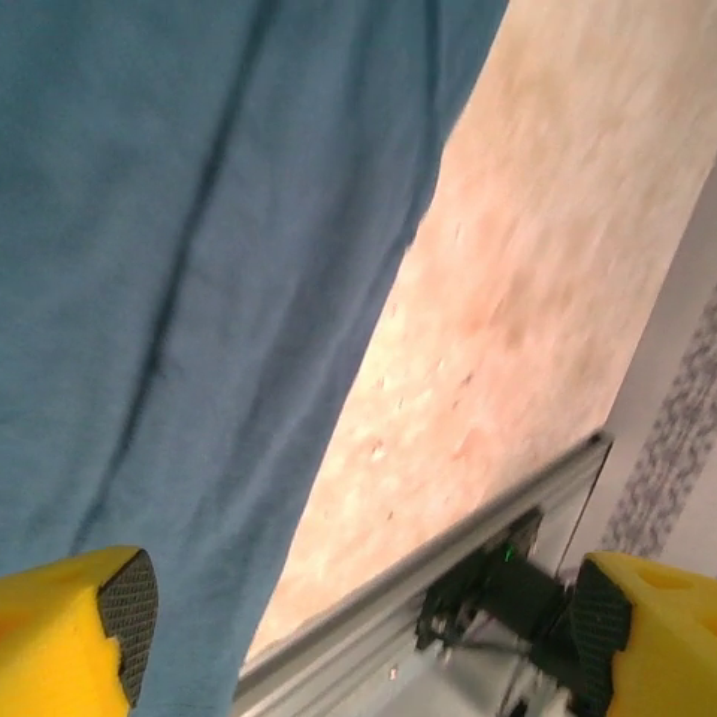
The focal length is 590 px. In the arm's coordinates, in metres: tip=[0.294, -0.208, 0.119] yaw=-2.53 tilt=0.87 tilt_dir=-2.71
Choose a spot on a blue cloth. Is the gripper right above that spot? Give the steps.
Blue cloth: pixel (157, 202)
Where the gripper would land: (54, 344)
Offset right in the image ≈ 0.036 m
Offset up in the image ≈ 0.029 m
Image right, in the arm's axes = (cos(yaw), sin(yaw)) = (cos(-2.53), sin(-2.53)) = (-0.819, -0.574)
Image up, in the arm's axes = (-sin(yaw), cos(yaw)) = (0.574, -0.819)
Move = offset right × image right + offset up × image up = 0.036 × (-0.819, -0.574) + 0.029 × (0.574, -0.819) = (-0.013, -0.044) m
Target = tip + move = (0.294, -0.208) + (-0.013, -0.044) = (0.281, -0.252) m
Length of the move = √((-0.013)² + (-0.044)²) = 0.046 m
Lined up (within 0.02 m)? 0.046 ≥ 0.02, so no
